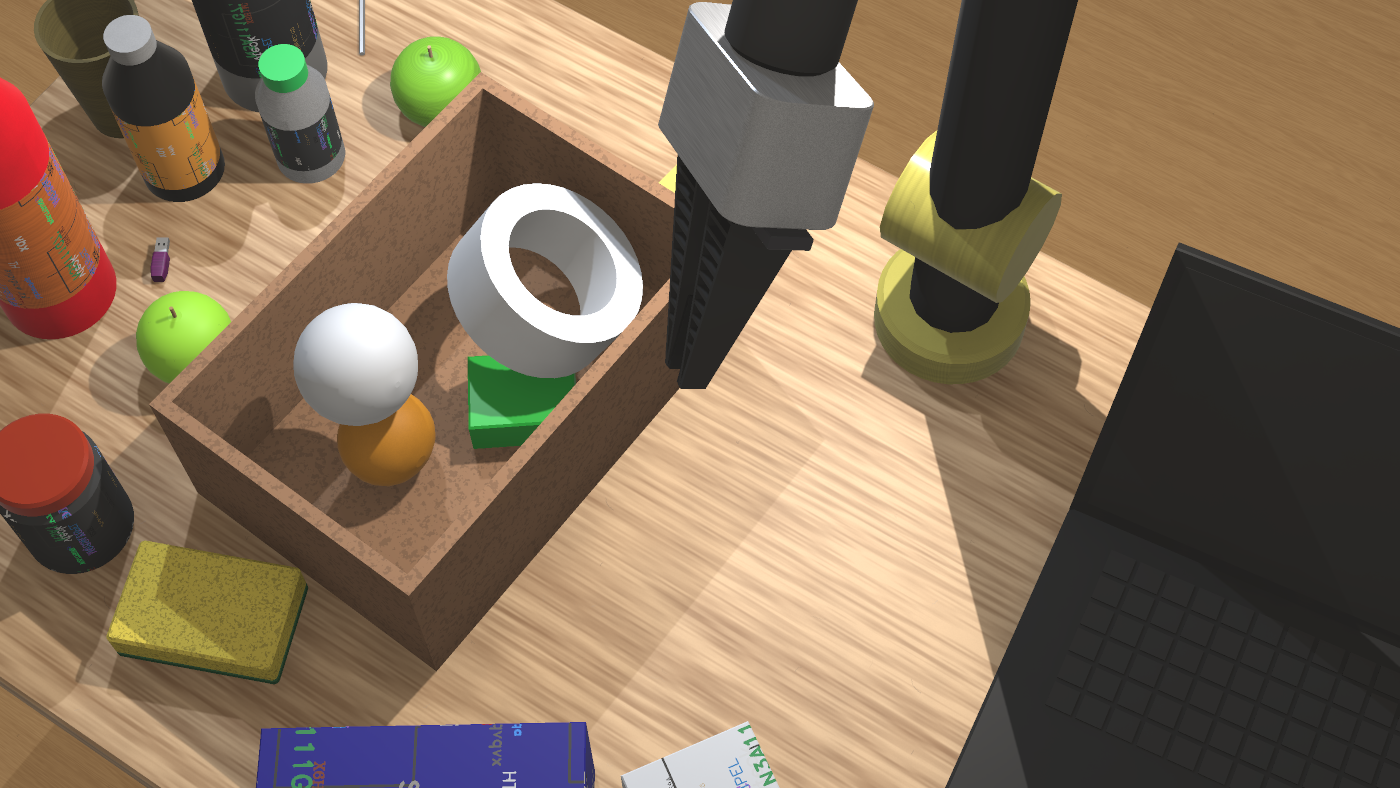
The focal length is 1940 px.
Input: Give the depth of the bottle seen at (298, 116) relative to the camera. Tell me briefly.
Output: Maybe 1.28 m.
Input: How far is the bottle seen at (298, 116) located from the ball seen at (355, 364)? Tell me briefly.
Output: 0.23 m or so.
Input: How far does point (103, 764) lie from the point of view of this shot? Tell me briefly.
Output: About 2.01 m from the camera.
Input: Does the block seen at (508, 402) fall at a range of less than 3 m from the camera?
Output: Yes.
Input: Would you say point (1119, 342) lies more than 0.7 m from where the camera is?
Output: Yes.
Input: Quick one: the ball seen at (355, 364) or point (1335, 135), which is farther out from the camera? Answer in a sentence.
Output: I'd go with point (1335, 135).
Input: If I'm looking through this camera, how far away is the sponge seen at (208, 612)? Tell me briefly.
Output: 1.17 m or so.
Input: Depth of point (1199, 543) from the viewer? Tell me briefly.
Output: About 1.18 m.
